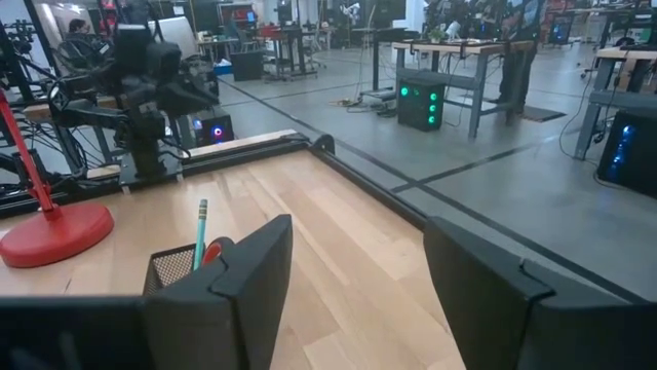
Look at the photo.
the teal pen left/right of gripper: left
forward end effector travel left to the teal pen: 21 cm
